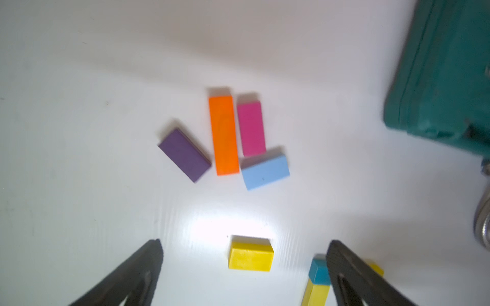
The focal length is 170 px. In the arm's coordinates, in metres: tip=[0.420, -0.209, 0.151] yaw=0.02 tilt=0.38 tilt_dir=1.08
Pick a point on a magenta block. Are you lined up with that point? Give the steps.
Magenta block: at (249, 111)
Where the gripper would land: (225, 178)
Error right in the image ≈ 0.029 m
Error up in the image ≈ 0.079 m
Image right, in the arm's axes = (cos(yaw), sin(yaw)) = (cos(0.02), sin(0.02)) = (1.000, 0.020)
Image up, in the arm's axes = (-sin(yaw), cos(yaw)) = (-0.020, 1.000)
Move = error right × image right + error up × image up = 0.029 × (1.000, 0.020) + 0.079 × (-0.020, 1.000) = (0.027, 0.080) m
Goal = tip + move = (0.420, -0.209) + (0.027, 0.080) = (0.447, -0.129) m
Length of the move = √(0.027² + 0.080²) = 0.084 m
Lined up (within 0.02 m)? 0.084 ≥ 0.02, so no
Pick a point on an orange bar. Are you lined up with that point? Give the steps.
Orange bar: at (222, 113)
Where the gripper would land: (225, 178)
Error right in the image ≈ -0.002 m
Error up in the image ≈ 0.077 m
Image right, in the arm's axes = (cos(yaw), sin(yaw)) = (cos(0.02), sin(0.02)) = (1.000, 0.020)
Image up, in the arm's axes = (-sin(yaw), cos(yaw)) = (-0.020, 1.000)
Move = error right × image right + error up × image up = -0.002 × (1.000, 0.020) + 0.077 × (-0.020, 1.000) = (-0.004, 0.077) m
Goal = tip + move = (0.420, -0.209) + (-0.004, 0.077) = (0.416, -0.132) m
Length of the move = √((-0.004)² + 0.077²) = 0.077 m
Lined up (within 0.02 m)? 0.077 ≥ 0.02, so no
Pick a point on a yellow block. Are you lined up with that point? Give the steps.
Yellow block: at (250, 256)
Where the gripper would land: (225, 178)
Error right in the image ≈ 0.033 m
Error up in the image ≈ -0.103 m
Image right, in the arm's axes = (cos(yaw), sin(yaw)) = (cos(0.02), sin(0.02)) = (1.000, 0.020)
Image up, in the arm's axes = (-sin(yaw), cos(yaw)) = (-0.020, 1.000)
Move = error right × image right + error up × image up = 0.033 × (1.000, 0.020) + (-0.103) × (-0.020, 1.000) = (0.035, -0.102) m
Goal = tip + move = (0.420, -0.209) + (0.035, -0.102) = (0.455, -0.311) m
Length of the move = √(0.035² + (-0.102)²) = 0.108 m
Lined up (within 0.02 m)? 0.108 ≥ 0.02, so no
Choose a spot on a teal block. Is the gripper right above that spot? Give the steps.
Teal block: at (319, 275)
Where the gripper would land: (225, 178)
Error right in the image ≈ 0.136 m
Error up in the image ≈ -0.144 m
Image right, in the arm's axes = (cos(yaw), sin(yaw)) = (cos(0.02), sin(0.02)) = (1.000, 0.020)
Image up, in the arm's axes = (-sin(yaw), cos(yaw)) = (-0.020, 1.000)
Move = error right × image right + error up × image up = 0.136 × (1.000, 0.020) + (-0.144) × (-0.020, 1.000) = (0.139, -0.141) m
Goal = tip + move = (0.420, -0.209) + (0.139, -0.141) = (0.559, -0.350) m
Length of the move = √(0.139² + (-0.141)²) = 0.198 m
Lined up (within 0.02 m)? 0.198 ≥ 0.02, so no
